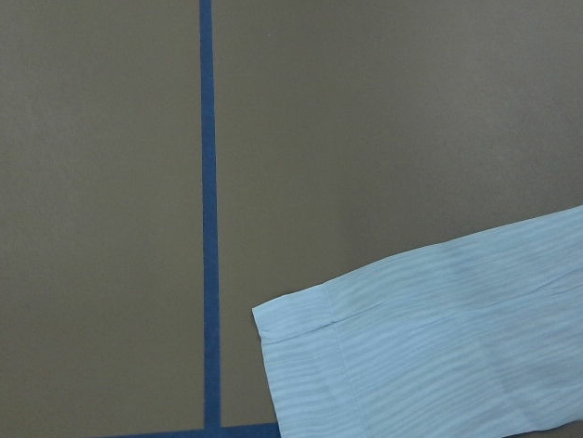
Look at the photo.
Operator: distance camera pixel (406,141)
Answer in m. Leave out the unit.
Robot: 0.320
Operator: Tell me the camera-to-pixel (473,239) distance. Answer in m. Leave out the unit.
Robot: 0.293
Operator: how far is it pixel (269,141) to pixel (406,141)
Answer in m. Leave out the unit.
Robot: 0.102
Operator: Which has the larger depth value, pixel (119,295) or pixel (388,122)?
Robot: pixel (388,122)
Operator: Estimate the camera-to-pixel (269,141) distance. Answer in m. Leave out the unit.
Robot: 0.317
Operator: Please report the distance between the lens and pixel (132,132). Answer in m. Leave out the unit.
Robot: 0.317
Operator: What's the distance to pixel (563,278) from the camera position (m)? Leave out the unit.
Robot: 0.286
